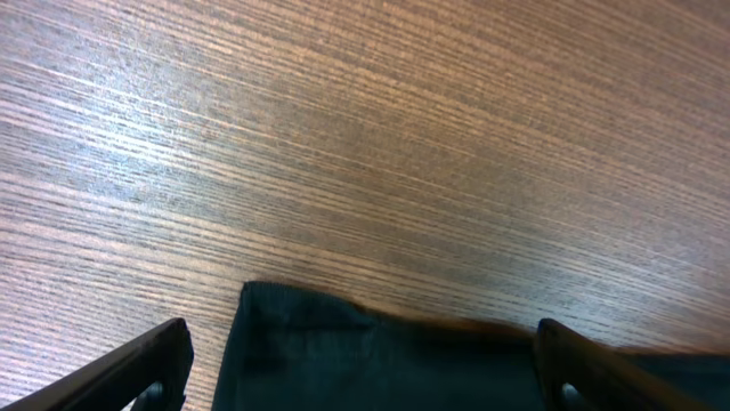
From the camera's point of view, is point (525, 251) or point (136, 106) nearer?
point (136, 106)

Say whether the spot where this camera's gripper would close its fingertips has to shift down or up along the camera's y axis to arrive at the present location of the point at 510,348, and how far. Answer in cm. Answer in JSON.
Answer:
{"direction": "down", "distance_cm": 2.4}

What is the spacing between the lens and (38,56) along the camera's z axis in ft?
0.395

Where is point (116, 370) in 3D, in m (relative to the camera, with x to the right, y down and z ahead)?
(-0.046, 0.030, 0.068)

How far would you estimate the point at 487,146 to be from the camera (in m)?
0.147

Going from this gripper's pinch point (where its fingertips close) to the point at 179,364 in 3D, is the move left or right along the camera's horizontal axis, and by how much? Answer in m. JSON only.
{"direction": "left", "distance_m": 0.045}

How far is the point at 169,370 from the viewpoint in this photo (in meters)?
0.085

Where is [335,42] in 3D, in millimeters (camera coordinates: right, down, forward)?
(-11, -61, 137)

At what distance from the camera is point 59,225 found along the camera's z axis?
0.400ft

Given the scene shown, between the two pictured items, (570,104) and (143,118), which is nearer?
(143,118)

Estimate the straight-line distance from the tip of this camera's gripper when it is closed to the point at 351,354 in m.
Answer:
0.049

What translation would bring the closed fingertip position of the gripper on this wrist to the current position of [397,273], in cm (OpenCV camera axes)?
(1.3, -0.8, 4.6)

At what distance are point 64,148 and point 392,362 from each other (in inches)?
5.41

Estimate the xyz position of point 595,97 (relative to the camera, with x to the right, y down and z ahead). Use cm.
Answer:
(9.7, -4.6, 15.5)

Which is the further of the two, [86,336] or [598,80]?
[598,80]

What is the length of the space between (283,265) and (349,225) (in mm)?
28

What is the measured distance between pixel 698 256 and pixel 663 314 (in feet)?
0.103

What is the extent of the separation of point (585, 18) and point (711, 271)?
0.415 feet

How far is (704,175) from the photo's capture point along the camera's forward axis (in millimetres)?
165

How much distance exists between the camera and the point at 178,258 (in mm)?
128

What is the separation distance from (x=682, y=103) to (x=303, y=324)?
0.617 feet

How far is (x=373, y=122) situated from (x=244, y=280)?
7.4cm

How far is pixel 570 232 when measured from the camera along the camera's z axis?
0.505ft

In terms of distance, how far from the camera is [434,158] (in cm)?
14.3

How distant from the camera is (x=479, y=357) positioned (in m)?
0.147
